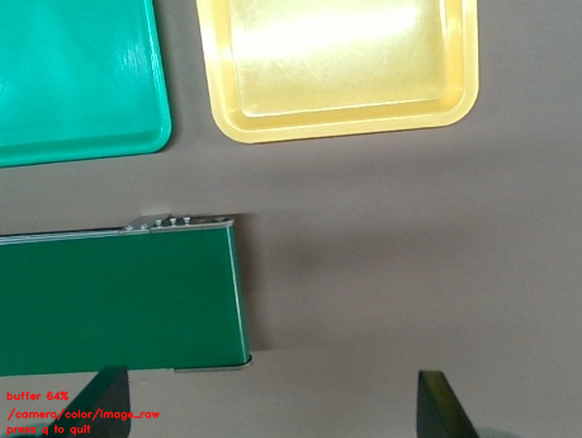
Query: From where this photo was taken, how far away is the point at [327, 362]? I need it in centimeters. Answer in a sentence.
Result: Seen from the camera, the point at [327, 362] lies at a depth of 59.0 cm.
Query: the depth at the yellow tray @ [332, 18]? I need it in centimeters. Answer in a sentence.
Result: The estimated depth of the yellow tray @ [332, 18] from the camera is 48.6 cm.
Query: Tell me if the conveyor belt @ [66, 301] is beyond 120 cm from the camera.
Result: No.
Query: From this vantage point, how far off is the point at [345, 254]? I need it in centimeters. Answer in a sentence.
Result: From the lens, the point at [345, 254] is about 55.3 cm away.
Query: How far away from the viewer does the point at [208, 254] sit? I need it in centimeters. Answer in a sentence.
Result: The depth of the point at [208, 254] is 49.5 cm.
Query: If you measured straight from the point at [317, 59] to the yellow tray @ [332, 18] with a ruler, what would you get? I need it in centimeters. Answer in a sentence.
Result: In the real scene, the point at [317, 59] and the yellow tray @ [332, 18] are separated by 4.2 cm, point to point.
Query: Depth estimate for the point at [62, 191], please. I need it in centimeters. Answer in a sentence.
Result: The distance from the camera to the point at [62, 191] is 56.5 cm.
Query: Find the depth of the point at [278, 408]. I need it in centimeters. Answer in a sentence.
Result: From the lens, the point at [278, 408] is about 61.3 cm away.
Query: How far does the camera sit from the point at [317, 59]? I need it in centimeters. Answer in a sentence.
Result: The distance from the camera to the point at [317, 59] is 49.8 cm.
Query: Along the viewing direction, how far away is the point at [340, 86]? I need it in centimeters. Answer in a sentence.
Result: Looking through the camera, the point at [340, 86] is about 50.4 cm away.
